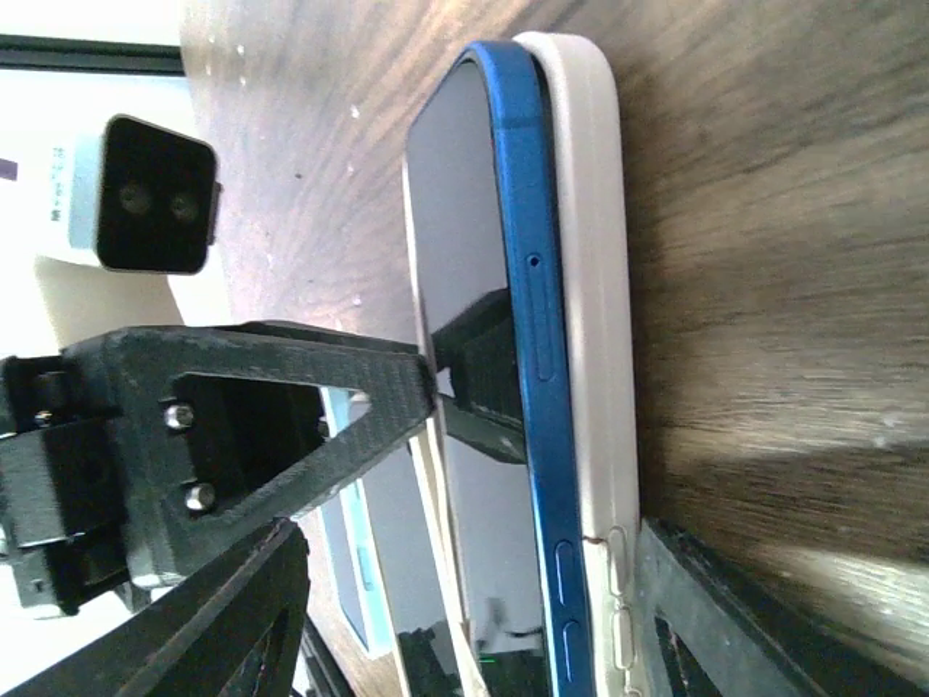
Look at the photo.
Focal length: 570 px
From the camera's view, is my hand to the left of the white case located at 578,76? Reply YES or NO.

YES.

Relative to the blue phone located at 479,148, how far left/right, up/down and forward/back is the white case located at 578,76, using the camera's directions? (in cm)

1.5 cm right, 0.8 cm up, 0.8 cm back.

